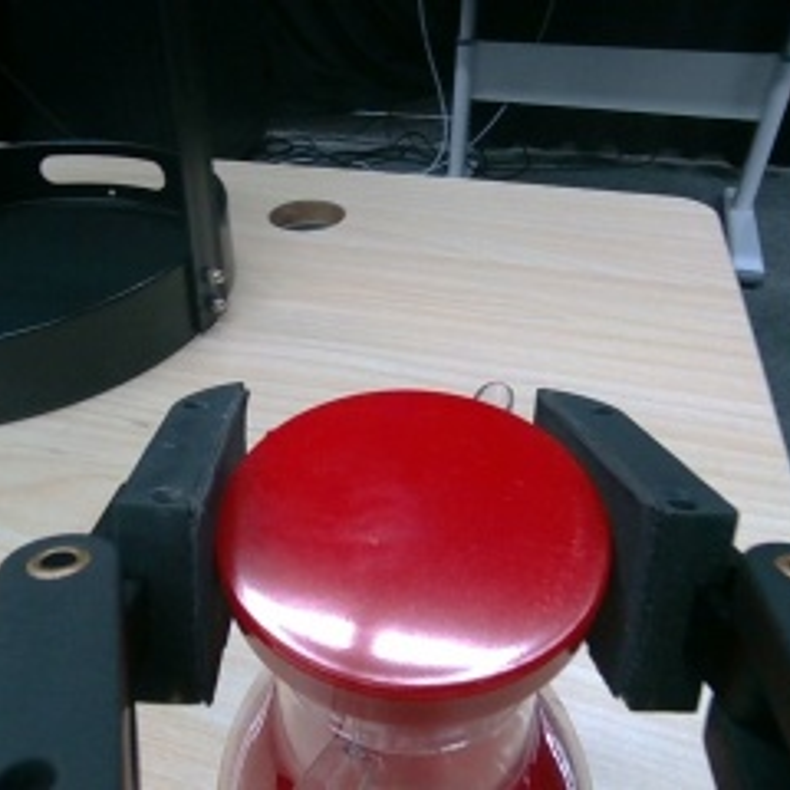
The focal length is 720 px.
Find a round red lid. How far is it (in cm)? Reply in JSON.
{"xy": [416, 528], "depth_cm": 7.3}
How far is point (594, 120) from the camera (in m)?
2.096
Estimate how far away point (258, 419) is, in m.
0.299
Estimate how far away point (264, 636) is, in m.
0.064
